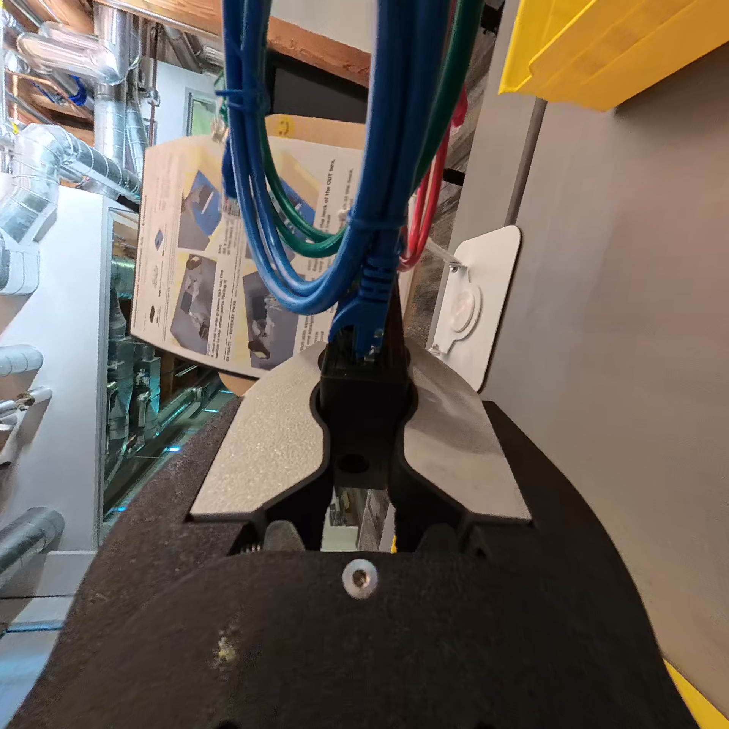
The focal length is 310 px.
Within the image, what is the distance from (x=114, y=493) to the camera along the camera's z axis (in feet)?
12.29

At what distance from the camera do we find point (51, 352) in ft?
7.58

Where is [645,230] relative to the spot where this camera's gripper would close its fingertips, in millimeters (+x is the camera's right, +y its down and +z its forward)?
(218, -95, 92)

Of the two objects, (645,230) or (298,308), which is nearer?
(298,308)

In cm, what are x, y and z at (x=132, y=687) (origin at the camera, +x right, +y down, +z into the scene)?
(-2.9, 4.1, 3.9)

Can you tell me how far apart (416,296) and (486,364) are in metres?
2.33

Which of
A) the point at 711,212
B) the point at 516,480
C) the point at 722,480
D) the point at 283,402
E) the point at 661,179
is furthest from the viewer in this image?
the point at 661,179

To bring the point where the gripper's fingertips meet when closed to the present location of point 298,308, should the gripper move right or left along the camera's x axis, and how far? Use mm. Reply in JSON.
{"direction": "left", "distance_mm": 20}

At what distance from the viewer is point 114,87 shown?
2.54m

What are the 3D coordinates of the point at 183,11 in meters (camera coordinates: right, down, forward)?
(-1.217, -2.376, 2.057)

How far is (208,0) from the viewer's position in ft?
6.75

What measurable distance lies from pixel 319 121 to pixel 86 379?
9.769 feet

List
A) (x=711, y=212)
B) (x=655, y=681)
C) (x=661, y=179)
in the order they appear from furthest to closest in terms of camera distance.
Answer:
1. (x=661, y=179)
2. (x=711, y=212)
3. (x=655, y=681)

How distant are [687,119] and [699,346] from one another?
0.548 ft

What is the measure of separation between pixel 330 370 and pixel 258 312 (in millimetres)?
330

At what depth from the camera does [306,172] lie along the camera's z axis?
0.35 meters

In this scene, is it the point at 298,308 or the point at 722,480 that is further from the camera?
the point at 722,480

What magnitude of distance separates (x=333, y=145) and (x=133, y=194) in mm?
3269

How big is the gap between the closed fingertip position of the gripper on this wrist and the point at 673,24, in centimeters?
28.4

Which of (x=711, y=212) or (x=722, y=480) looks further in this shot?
(x=711, y=212)

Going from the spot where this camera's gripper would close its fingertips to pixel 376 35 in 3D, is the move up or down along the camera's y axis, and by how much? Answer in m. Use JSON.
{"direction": "up", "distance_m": 0.046}

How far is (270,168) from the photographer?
0.382 feet

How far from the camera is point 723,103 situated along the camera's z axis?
200mm

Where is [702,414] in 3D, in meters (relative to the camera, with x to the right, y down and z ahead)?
(0.208, 0.031, 0.188)

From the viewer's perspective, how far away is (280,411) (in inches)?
3.46

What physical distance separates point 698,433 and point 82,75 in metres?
3.70

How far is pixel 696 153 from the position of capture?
0.21 metres
